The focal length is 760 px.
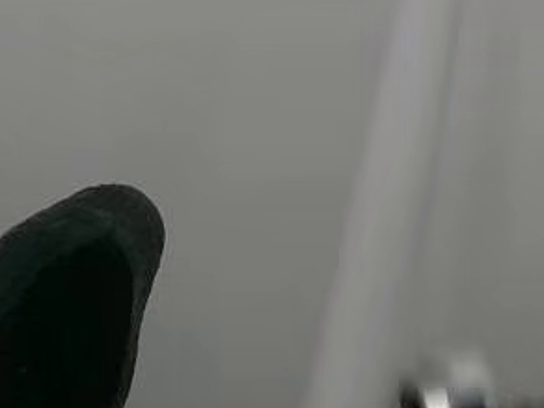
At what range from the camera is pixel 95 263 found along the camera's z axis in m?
0.081

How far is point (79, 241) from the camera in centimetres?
8.0

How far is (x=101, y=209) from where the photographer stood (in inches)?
3.52

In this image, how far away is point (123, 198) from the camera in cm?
9.8

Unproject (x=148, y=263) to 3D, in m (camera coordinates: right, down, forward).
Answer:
(-0.015, 0.007, 0.098)

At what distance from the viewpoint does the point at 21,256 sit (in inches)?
3.04

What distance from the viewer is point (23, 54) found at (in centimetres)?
84.2

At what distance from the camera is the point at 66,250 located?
78 millimetres

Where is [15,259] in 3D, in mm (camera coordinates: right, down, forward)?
(-25, 5, 77)

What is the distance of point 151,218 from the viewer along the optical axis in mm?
104

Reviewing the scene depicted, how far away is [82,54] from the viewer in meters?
0.806

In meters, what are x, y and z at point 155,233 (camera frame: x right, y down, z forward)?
(-0.016, 0.004, 0.105)
